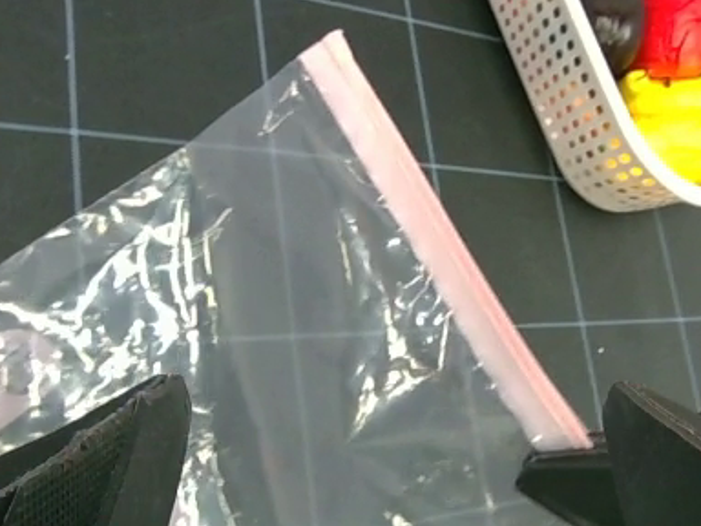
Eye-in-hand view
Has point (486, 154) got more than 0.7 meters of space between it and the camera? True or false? False.
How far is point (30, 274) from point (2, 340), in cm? About 3.3 centimeters, straight-line.
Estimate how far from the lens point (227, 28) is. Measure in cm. Its depth is about 43.0 centimeters.
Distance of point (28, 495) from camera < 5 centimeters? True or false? False.
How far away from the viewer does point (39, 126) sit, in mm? Estimated at 364 millimeters.
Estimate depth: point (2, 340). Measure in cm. Approximately 32.2 centimeters.
